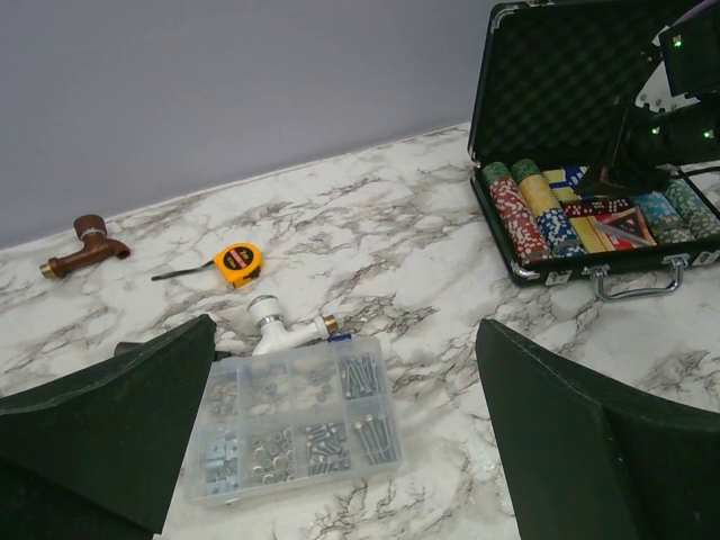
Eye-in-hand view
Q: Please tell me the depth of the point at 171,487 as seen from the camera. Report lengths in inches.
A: 4.7 in, roughly.
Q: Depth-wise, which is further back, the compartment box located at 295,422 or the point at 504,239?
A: My answer is the point at 504,239.
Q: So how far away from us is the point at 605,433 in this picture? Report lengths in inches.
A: Maybe 2.8 in.
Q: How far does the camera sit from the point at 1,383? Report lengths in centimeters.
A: Looks like 49.8 cm.
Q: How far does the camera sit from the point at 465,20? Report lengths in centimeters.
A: Maybe 63.1 cm.
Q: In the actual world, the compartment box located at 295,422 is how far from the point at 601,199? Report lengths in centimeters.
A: 50.2 cm or so.
